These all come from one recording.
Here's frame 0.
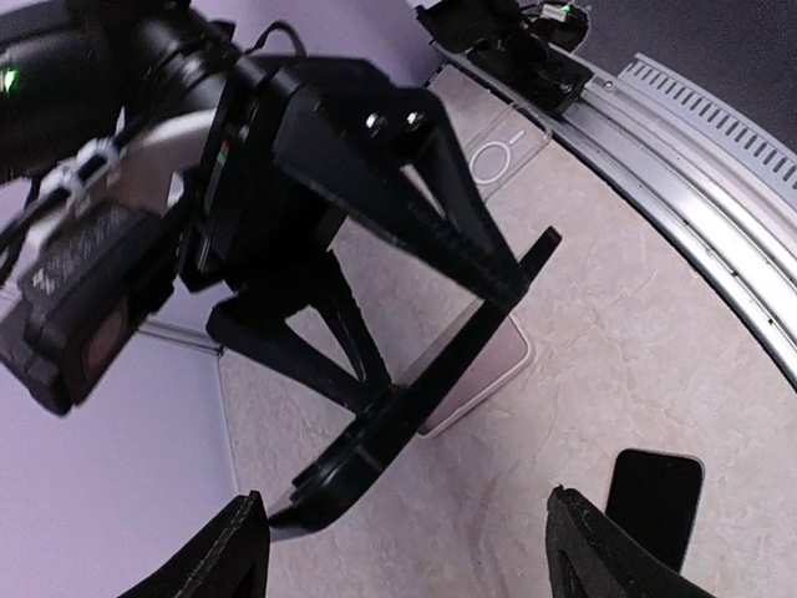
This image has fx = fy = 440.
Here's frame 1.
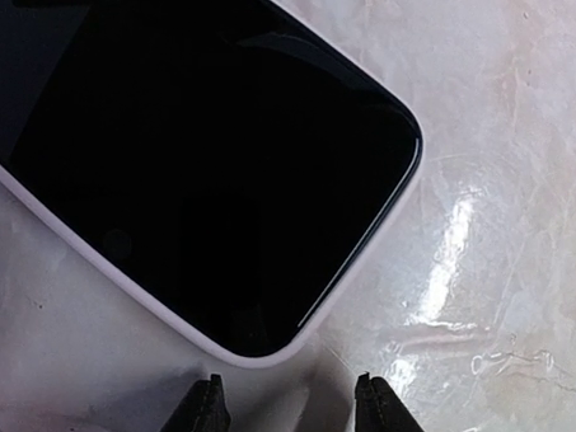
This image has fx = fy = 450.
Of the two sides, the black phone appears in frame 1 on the left.
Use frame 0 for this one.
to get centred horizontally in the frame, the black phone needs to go left.
